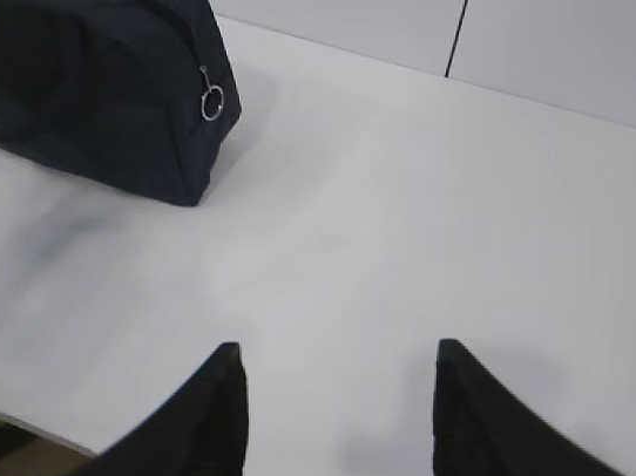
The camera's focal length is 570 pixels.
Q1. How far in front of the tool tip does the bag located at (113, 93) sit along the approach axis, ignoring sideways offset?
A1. 14.0 in

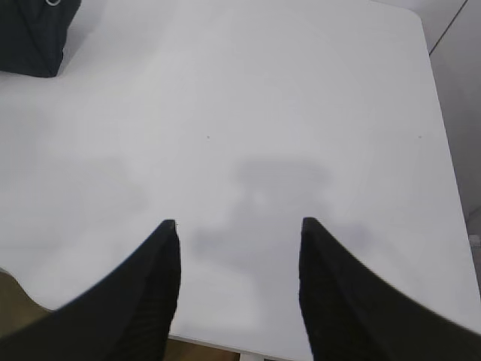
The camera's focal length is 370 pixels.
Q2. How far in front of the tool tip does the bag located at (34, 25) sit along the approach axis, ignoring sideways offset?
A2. 12.7 in

